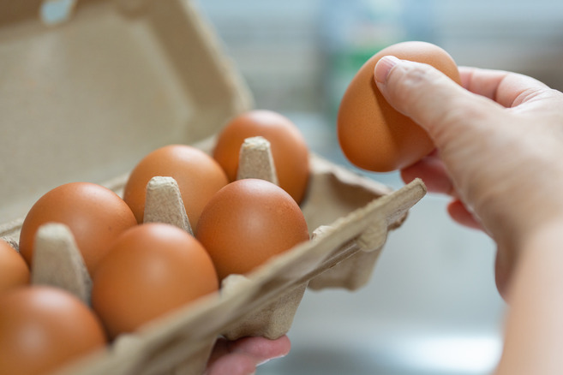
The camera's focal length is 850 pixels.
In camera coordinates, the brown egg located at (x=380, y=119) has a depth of 13in.
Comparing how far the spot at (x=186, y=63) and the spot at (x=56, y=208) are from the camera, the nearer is the spot at (x=56, y=208).
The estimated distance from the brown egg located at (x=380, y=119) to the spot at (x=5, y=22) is 7in.
